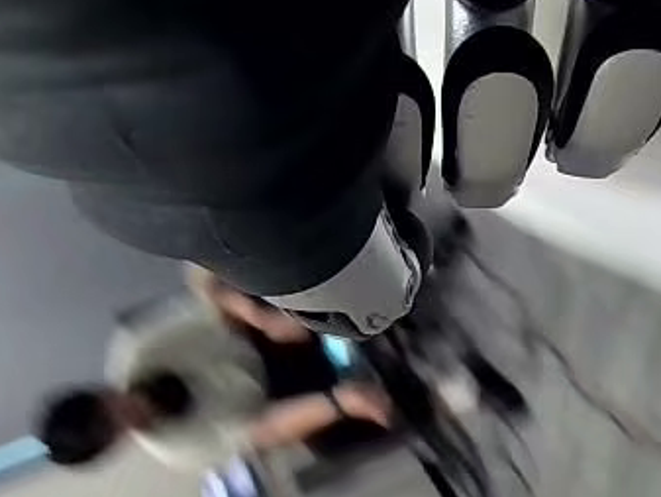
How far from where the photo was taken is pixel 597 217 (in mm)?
160

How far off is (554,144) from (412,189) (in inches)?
1.15

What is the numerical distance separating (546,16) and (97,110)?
0.090 meters

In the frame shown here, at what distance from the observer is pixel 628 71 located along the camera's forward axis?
90mm

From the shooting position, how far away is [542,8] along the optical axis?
11.4 cm

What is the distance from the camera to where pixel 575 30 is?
3.82 inches

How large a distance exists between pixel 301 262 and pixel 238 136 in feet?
0.110

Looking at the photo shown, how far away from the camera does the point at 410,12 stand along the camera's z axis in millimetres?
172

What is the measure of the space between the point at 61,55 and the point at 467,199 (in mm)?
84

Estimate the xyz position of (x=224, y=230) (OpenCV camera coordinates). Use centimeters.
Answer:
(-1.4, -0.2, 8.1)

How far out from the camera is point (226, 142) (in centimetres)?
6.4

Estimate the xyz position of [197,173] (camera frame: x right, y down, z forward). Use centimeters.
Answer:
(-1.4, -0.8, 6.8)

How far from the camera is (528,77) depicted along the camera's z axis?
0.092m

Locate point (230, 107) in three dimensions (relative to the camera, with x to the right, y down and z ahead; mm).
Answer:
(-10, -14, 62)

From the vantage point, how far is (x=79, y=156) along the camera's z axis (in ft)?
0.225

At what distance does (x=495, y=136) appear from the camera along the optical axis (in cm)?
10.3

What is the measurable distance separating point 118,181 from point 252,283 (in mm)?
35
